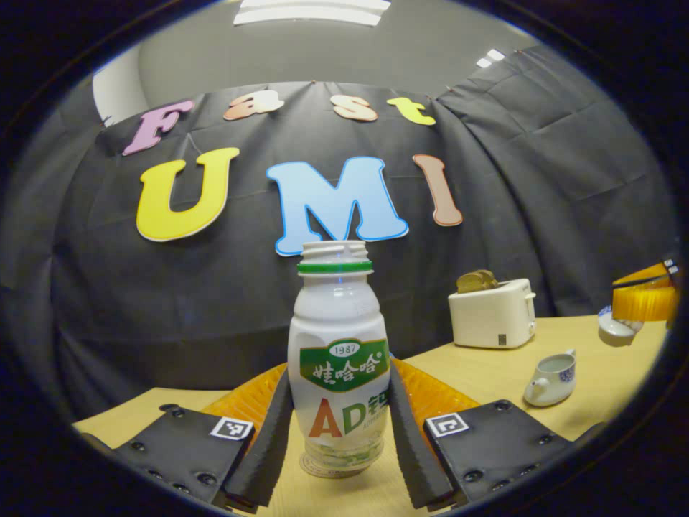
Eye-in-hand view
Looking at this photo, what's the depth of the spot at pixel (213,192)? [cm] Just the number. 55.7
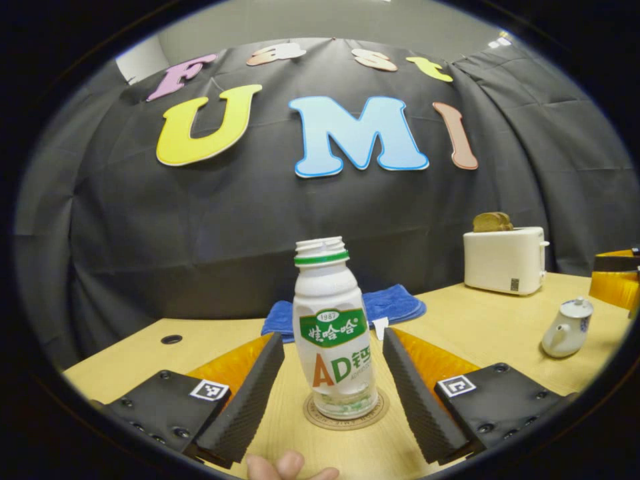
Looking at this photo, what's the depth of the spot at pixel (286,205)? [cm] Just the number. 50.4
